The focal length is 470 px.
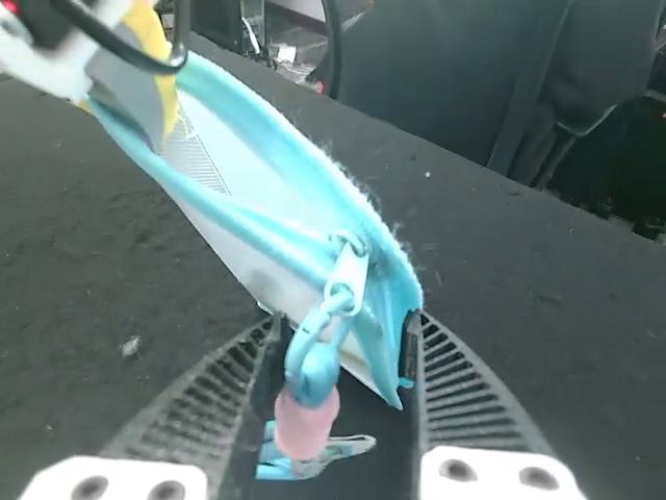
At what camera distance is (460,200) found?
1.330 ft

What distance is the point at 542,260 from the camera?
1.192 feet

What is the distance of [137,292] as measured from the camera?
322 millimetres

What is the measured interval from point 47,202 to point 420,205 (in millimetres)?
302

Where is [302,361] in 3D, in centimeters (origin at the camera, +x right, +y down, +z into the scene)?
(-0.6, 2.9, 11.8)

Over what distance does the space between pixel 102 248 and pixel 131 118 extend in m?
0.240

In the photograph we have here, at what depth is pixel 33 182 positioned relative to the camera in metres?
0.390

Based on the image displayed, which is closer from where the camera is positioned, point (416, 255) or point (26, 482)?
point (26, 482)

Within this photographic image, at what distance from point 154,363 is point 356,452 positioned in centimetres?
13.1

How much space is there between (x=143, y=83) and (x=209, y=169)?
3.2 cm

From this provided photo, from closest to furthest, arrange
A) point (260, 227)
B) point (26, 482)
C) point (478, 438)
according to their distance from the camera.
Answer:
point (478, 438)
point (260, 227)
point (26, 482)

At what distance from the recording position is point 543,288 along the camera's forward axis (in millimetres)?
346

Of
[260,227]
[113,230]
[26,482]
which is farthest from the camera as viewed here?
[113,230]

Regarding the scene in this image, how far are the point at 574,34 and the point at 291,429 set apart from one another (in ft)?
1.892

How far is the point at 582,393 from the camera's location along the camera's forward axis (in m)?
0.291

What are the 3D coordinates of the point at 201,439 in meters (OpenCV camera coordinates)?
(-0.023, 0.035, 0.086)

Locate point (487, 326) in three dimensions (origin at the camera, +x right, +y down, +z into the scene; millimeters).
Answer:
(110, 54, 320)

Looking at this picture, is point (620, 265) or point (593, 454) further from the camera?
point (620, 265)

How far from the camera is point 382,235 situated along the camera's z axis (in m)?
0.137

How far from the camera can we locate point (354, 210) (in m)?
0.138

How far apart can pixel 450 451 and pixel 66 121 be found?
0.484 m

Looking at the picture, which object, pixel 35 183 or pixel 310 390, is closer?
pixel 310 390

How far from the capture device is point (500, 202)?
40.6 centimetres
